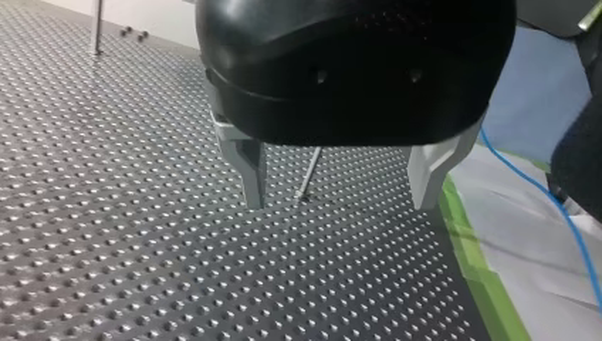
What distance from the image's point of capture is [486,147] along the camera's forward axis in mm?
895

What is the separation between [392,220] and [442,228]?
0.245 ft

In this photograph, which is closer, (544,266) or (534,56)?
(544,266)

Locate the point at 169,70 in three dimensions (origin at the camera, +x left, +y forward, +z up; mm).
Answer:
(222, 704, 185)

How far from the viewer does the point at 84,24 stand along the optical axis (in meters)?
0.75

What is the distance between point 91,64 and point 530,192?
75.9cm

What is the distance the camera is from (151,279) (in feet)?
1.15

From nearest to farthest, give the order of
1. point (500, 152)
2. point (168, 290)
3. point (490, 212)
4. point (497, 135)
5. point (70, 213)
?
point (168, 290) < point (70, 213) < point (490, 212) < point (500, 152) < point (497, 135)

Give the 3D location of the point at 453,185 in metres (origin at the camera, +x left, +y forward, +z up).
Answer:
(-0.232, 0.679, -0.002)

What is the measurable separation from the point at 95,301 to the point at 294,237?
19.7cm

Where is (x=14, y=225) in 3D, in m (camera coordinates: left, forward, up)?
(0.238, 0.353, -0.034)

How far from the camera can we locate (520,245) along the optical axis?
1.984ft

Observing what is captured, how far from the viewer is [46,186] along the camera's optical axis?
0.40 metres

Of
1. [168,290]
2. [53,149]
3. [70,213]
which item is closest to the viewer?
[168,290]

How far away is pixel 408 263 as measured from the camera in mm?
477

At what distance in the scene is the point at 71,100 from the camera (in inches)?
21.13

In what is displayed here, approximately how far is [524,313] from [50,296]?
454mm

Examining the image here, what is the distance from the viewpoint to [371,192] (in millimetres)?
581

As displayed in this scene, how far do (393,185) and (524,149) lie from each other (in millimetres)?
538

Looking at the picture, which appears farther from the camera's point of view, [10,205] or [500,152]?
[500,152]

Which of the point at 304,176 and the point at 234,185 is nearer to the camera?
the point at 234,185

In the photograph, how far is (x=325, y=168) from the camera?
59.8 cm

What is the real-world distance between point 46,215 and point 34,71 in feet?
0.95
